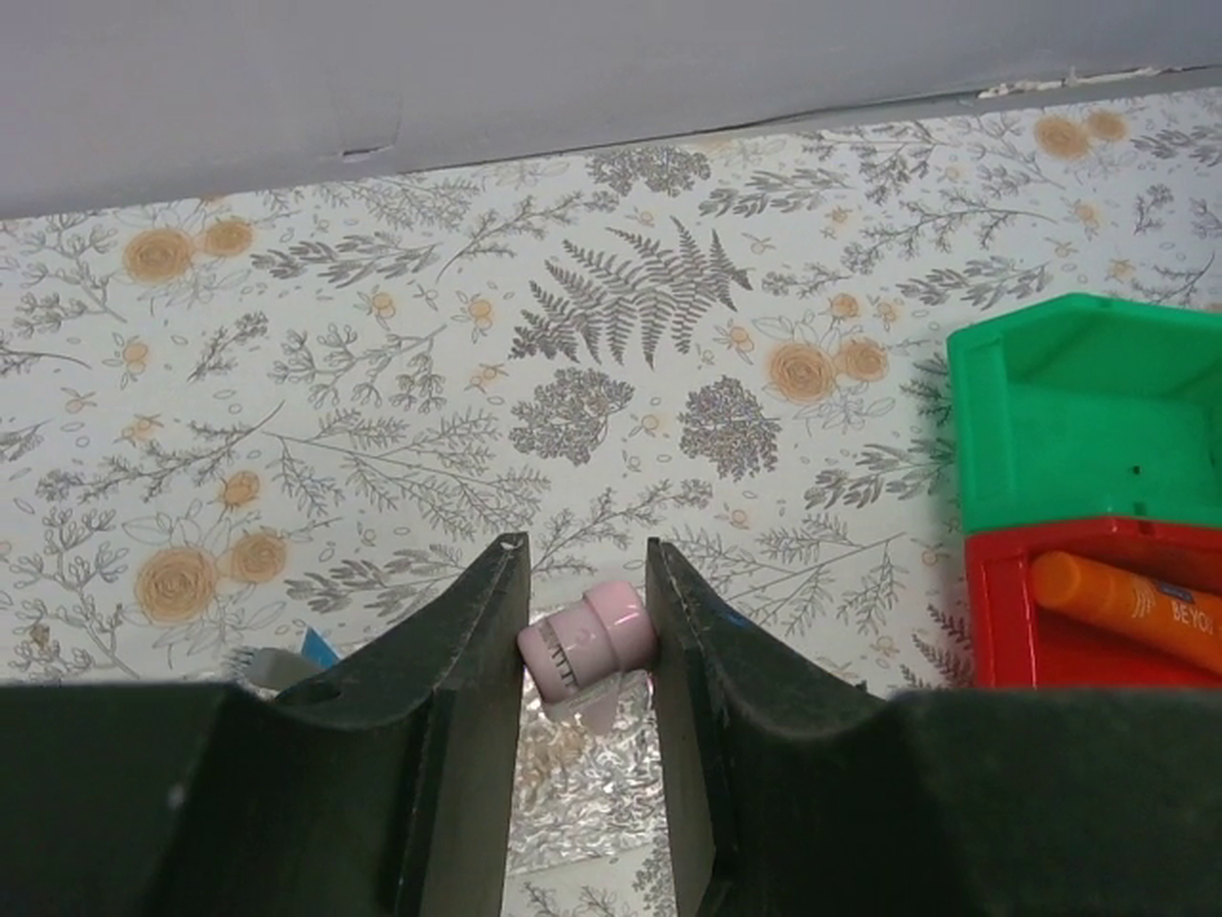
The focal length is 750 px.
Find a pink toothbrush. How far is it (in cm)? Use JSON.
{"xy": [585, 646], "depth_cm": 12.1}
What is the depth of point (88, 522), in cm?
38.1
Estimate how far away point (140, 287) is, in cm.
43.3
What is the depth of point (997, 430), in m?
0.392
